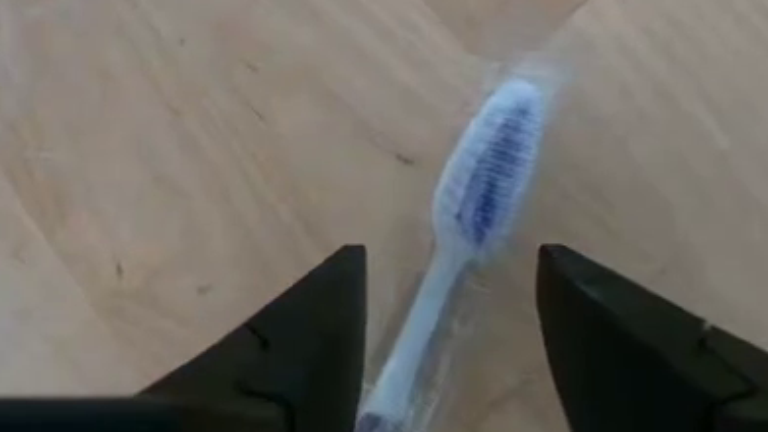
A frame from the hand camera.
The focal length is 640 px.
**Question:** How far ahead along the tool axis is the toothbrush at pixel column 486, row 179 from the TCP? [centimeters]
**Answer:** Something like 1.1cm.

